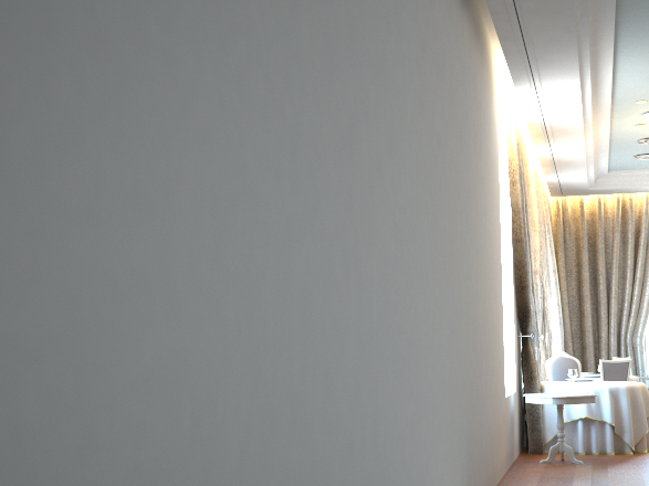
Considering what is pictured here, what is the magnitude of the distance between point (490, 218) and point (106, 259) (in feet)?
25.6

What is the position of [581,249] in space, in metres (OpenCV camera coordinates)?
(4.70, 0.11, 17.86)

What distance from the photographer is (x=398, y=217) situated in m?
5.13

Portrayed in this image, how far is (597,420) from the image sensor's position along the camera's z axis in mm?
11755

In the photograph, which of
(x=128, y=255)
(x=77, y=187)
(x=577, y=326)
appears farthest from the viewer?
(x=577, y=326)

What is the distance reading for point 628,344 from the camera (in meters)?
17.4

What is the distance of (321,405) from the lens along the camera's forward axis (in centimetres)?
359

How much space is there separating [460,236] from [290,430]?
441cm

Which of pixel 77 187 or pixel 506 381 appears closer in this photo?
pixel 77 187

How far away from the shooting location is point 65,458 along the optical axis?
74.2 inches

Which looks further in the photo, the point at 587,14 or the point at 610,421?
the point at 610,421

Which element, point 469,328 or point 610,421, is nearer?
point 469,328

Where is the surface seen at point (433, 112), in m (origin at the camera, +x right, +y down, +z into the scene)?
(0.72, -0.86, 6.41)

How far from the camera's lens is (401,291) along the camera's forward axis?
5.14m

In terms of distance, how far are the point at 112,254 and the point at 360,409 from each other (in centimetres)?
227

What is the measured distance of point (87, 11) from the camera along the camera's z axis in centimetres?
204

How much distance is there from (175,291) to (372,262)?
217 cm

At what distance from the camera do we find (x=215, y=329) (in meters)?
2.63

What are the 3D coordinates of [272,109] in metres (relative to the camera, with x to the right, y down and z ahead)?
(-0.17, -0.43, 3.18)

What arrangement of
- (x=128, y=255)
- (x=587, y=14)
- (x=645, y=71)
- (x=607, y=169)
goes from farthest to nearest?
(x=607, y=169) > (x=645, y=71) > (x=587, y=14) > (x=128, y=255)

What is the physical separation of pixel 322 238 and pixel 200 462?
1.36 metres

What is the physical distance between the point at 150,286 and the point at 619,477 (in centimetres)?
839

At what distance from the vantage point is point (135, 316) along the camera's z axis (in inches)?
86.1
